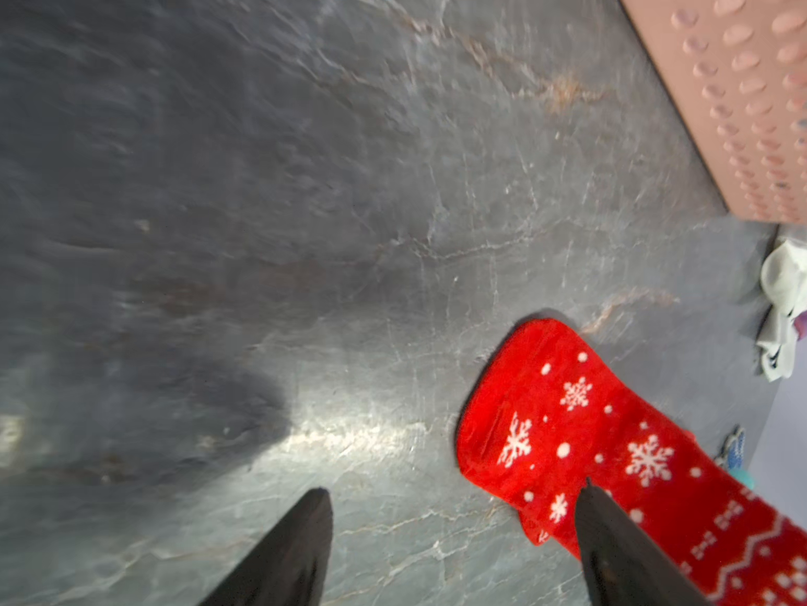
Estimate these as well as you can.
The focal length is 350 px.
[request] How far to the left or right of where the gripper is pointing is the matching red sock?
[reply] right 5 centimetres
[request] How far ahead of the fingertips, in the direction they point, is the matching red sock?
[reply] 7 centimetres
